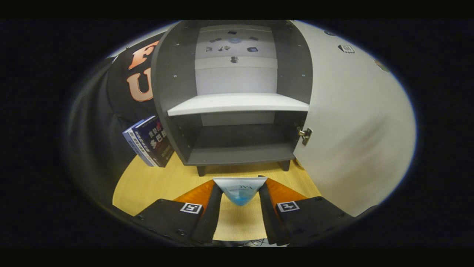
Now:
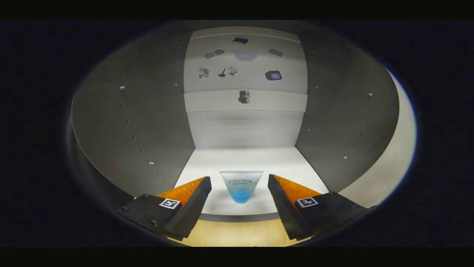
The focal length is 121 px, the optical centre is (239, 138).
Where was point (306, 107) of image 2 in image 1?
[278, 65]
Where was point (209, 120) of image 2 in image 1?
[211, 75]
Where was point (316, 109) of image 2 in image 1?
[281, 63]
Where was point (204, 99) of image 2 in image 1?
[208, 62]
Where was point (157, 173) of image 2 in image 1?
[176, 88]
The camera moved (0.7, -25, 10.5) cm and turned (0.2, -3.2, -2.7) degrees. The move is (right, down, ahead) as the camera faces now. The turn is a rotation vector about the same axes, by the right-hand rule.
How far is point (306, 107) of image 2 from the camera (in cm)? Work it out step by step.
In image 1: (278, 65)
Lens distortion: too large to triangulate
Depth by eye: about 31.2 cm
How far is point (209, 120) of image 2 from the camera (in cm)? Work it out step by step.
In image 1: (211, 75)
Lens distortion: too large to triangulate
Depth by eye: about 34.4 cm
